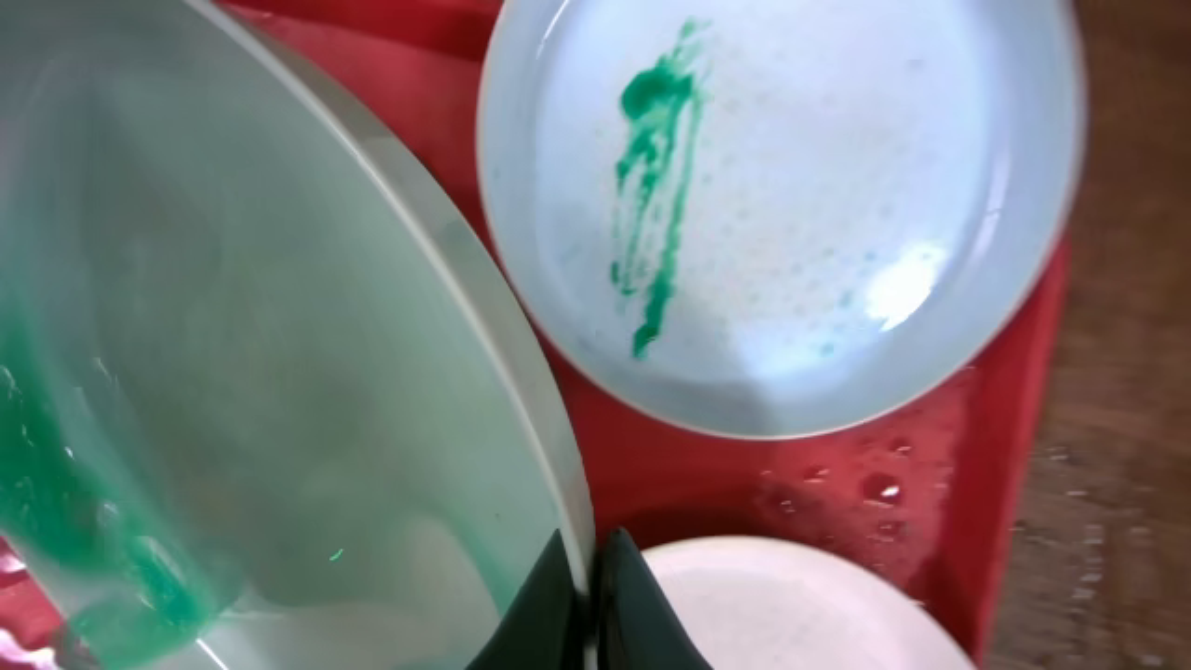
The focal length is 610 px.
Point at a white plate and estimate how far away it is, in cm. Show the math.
Position in the image: (767, 294)
Edge pixels: (490, 218), (1061, 218)
Apparent span = 1061 - 490 = 571 px
Real span ≈ 17.6 cm
Depth = focal length * real span / apparent span = 610 * 17.6 / 571 = 18.8 cm
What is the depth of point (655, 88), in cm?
19.5
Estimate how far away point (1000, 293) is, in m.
0.19
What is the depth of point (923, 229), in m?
0.20
